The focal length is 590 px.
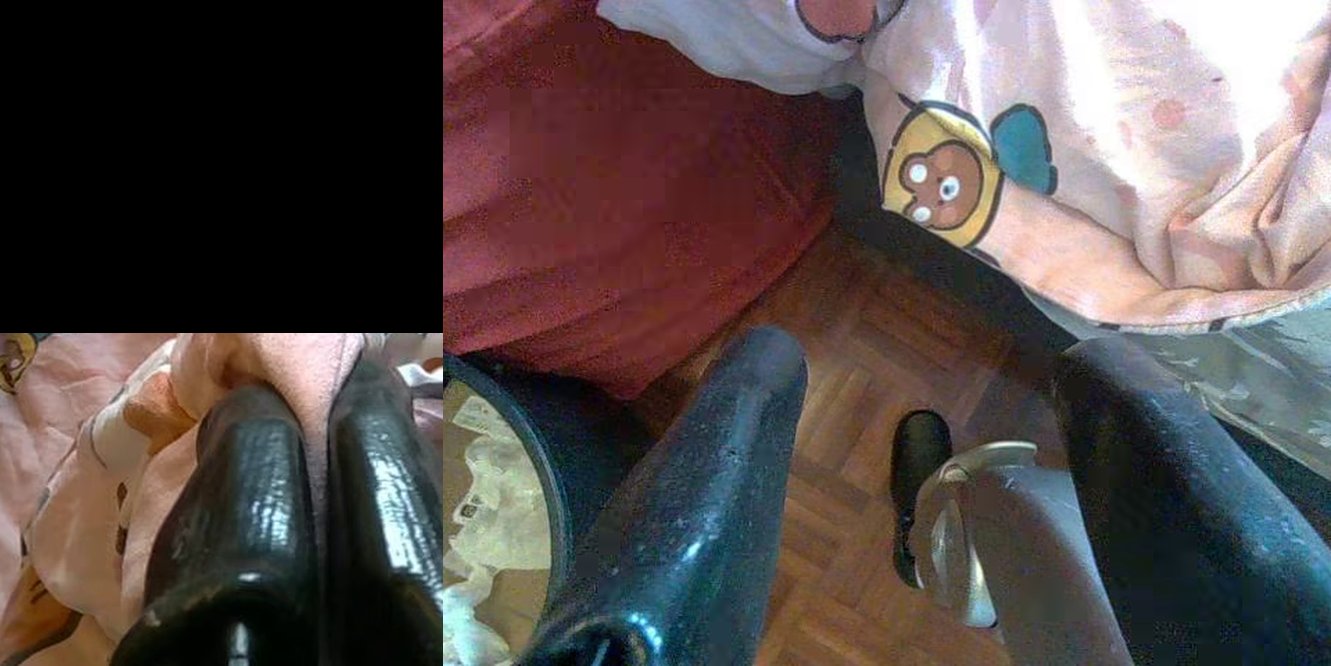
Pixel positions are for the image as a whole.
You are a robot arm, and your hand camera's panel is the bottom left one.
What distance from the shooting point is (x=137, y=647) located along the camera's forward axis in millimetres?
73

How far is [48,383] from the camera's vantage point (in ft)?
1.74

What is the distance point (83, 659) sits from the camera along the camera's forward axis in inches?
13.26

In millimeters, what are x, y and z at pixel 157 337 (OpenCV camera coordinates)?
(-58, -144, 516)

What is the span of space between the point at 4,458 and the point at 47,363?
0.10 meters

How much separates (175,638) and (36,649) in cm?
31.3

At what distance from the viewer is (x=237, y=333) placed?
0.09m

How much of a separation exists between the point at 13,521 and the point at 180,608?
0.43 meters

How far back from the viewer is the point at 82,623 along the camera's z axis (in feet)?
1.15

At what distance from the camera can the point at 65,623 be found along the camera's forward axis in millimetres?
358

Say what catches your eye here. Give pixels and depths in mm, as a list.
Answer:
- pink quilt [310, 343]: 79 mm

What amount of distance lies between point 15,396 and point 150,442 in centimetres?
44.0

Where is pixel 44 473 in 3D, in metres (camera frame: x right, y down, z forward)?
(-0.141, -0.022, 0.482)

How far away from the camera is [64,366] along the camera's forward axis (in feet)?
1.75

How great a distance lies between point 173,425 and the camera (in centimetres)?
12.9
